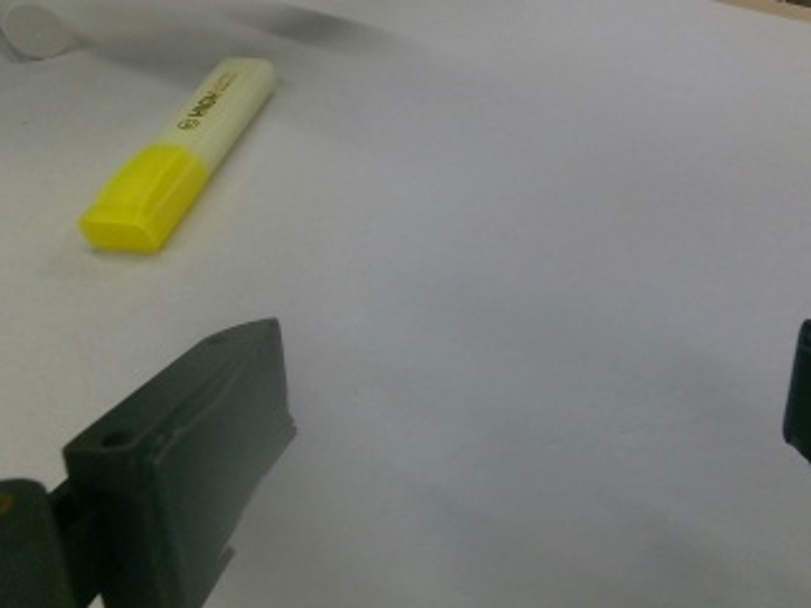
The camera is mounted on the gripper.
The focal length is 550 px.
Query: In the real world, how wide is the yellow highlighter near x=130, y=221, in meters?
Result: 0.022 m
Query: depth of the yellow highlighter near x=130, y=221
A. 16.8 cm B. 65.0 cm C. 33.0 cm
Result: A. 16.8 cm
